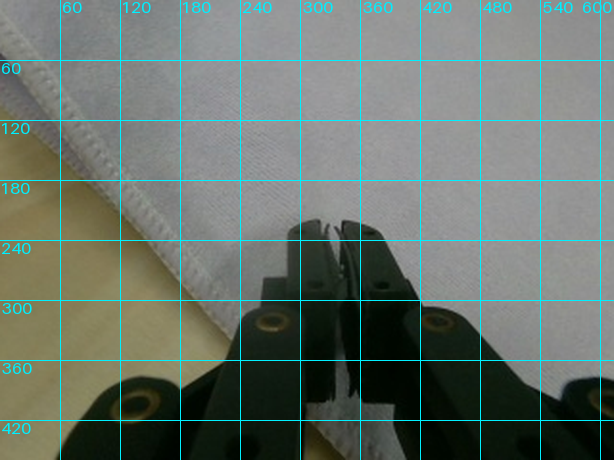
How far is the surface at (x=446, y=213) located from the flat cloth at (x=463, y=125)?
0.045 metres
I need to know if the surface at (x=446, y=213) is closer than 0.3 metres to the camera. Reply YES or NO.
YES
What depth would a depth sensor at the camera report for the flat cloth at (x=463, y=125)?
0.171 metres
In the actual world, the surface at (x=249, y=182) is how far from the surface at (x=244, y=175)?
0.003 metres
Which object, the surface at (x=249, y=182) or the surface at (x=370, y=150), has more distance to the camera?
the surface at (x=370, y=150)
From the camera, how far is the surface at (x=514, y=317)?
0.137 metres
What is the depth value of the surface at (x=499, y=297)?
0.139 metres
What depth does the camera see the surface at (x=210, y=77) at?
0.139 metres
